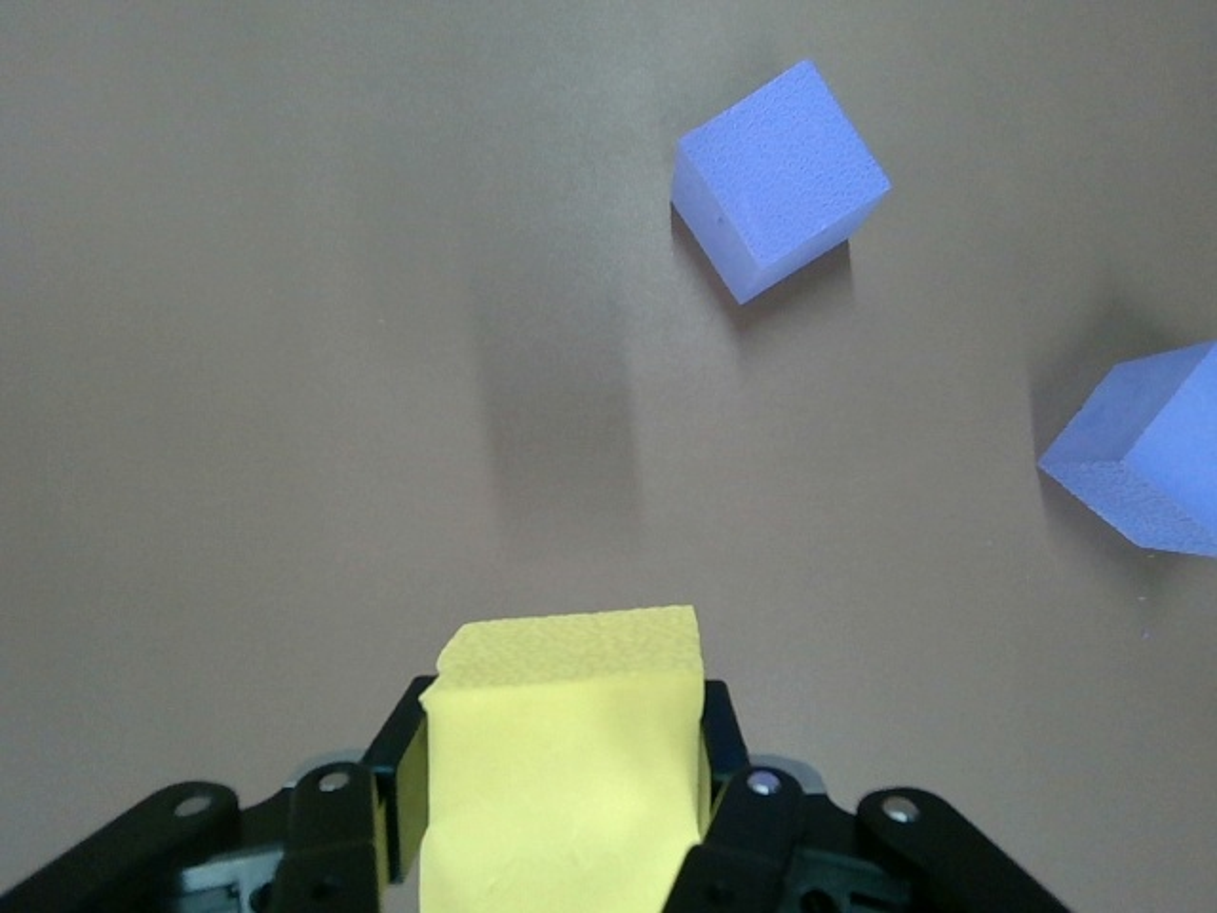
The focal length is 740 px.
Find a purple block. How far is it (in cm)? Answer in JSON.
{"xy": [1134, 455], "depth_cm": 27.6}
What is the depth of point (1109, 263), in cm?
33.6
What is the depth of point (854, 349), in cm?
34.0
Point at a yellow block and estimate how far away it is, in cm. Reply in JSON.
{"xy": [563, 718], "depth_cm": 14.0}
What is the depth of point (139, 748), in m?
0.349
